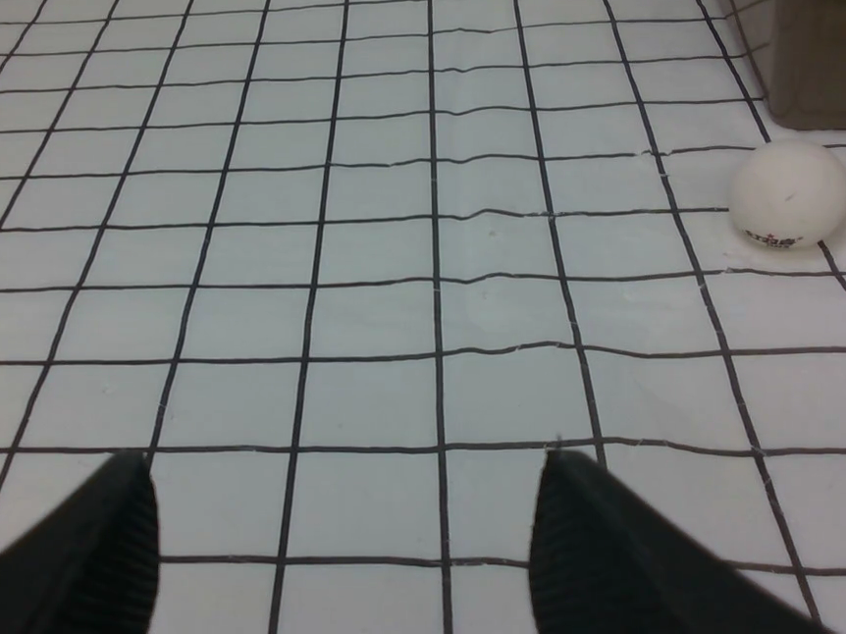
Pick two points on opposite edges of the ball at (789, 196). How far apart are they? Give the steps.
Physical span ≈ 3.8 cm
Edge pixels: (789, 140), (789, 247)
Span in pixels = 247 − 140 = 107 px
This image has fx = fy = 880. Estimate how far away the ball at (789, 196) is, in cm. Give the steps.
Depth = focal length × physical span ÷ span in pixels = 880 × 3.8 ÷ 107 = 31.3 cm
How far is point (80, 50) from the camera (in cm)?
50.5
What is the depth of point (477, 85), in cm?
44.0
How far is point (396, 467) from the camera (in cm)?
27.7
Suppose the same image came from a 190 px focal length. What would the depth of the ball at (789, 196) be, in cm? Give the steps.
Depth = focal length × physical span ÷ span in pixels = 190 × 3.8 ÷ 107 = 6.7 cm
